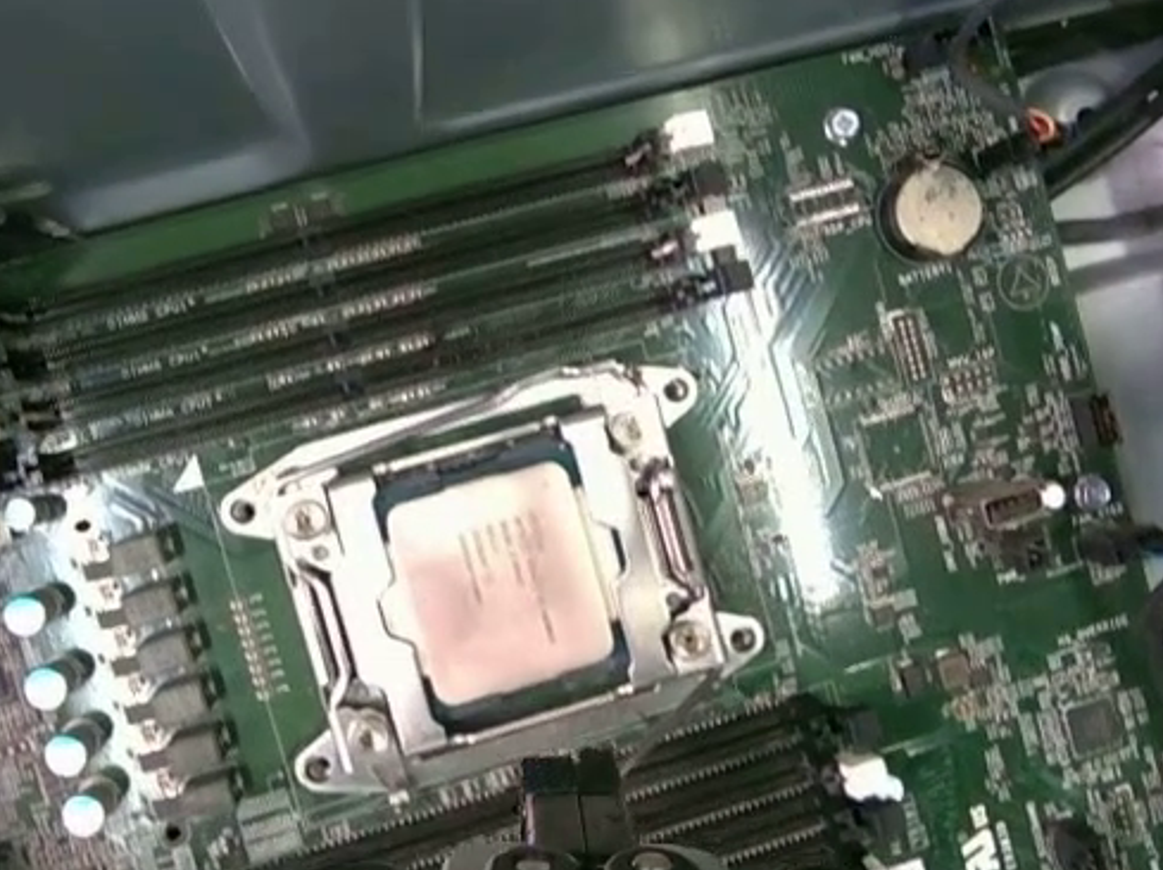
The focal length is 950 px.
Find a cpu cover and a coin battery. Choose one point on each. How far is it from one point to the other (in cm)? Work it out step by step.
Cpu cover: at (664, 536), depth ≈ 19.7 cm
Coin battery: at (931, 210), depth ≈ 20.3 cm
Difference in the image plane ≈ 9.1 cm
Depth difference = 20.3 − 19.7 = 0.6 cm
Total distance = √(difference in the image plane² + depth difference²) = √(9.1² + 0.6²) = 9.1 cm
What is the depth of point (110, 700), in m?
0.191
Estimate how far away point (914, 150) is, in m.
0.209
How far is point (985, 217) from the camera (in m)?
0.210
